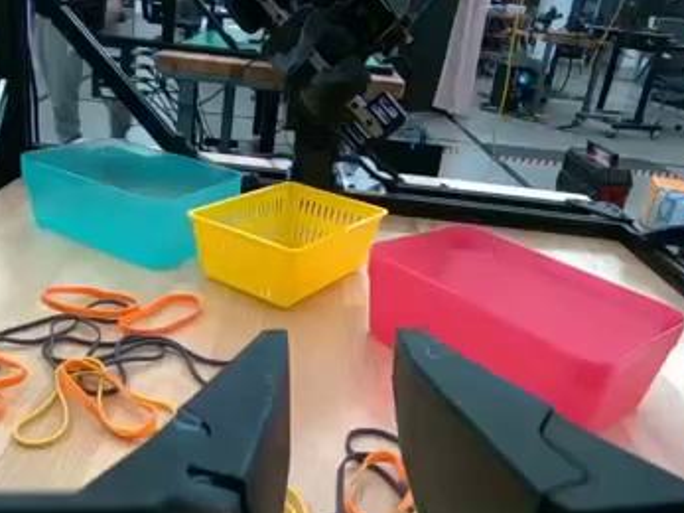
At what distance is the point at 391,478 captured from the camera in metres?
0.335

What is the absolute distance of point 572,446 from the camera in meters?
0.070

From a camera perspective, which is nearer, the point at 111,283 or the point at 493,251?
the point at 111,283

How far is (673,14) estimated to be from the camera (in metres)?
3.588

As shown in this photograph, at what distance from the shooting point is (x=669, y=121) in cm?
396.9

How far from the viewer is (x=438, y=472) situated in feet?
0.278

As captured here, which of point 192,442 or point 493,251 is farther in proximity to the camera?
point 493,251

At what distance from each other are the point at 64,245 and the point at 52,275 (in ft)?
0.201

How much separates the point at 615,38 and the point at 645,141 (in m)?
0.619

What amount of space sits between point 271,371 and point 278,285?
407 millimetres

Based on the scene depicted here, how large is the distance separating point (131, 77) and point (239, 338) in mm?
416

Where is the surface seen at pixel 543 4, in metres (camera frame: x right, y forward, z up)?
(1.131, 3.783, 1.430)

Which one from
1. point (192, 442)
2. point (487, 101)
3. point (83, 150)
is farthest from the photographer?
point (487, 101)

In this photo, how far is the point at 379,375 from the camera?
1.382 feet

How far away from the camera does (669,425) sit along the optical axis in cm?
42.1

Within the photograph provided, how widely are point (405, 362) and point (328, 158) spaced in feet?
2.076

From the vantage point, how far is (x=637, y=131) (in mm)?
3989

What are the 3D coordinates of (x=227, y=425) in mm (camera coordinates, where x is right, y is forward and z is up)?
(-13, 71, -19)

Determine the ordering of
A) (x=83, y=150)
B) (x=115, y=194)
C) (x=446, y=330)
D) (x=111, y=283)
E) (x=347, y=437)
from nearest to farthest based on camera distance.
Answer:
(x=347, y=437) → (x=446, y=330) → (x=111, y=283) → (x=115, y=194) → (x=83, y=150)

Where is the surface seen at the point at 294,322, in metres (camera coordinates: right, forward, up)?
(-0.035, 0.467, -0.048)

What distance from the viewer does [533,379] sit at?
0.397 m

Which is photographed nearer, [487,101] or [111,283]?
[111,283]

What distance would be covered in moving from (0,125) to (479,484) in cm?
74.7
